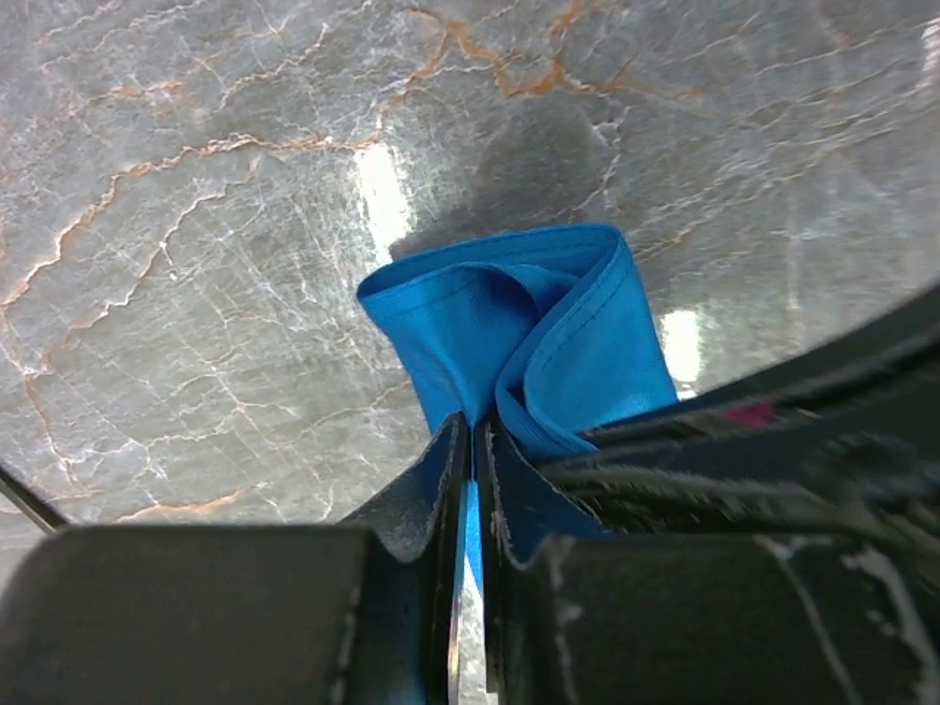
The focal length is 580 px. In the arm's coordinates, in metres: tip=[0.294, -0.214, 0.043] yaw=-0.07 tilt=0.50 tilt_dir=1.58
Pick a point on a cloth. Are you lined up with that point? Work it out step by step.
Cloth: at (526, 323)
Where the gripper would land: (472, 426)
Offset right in the picture ~ 0.013 m
Offset up in the picture ~ 0.026 m
Picture right, in the arm's axes = (cos(yaw), sin(yaw)) = (cos(-0.07), sin(-0.07)) = (0.998, -0.070)
Picture up, in the arm's axes = (-sin(yaw), cos(yaw)) = (0.070, 0.998)
Move = offset right * picture right + offset up * picture up = 0.013 * (0.998, -0.070) + 0.026 * (0.070, 0.998) = (0.015, 0.025) m
Target = tip + move = (0.294, -0.214) + (0.015, 0.025) = (0.309, -0.189) m
Length of the move = sqrt(0.015**2 + 0.025**2) = 0.029 m
Lined up (within 0.02 m)? 0.029 >= 0.02, so no
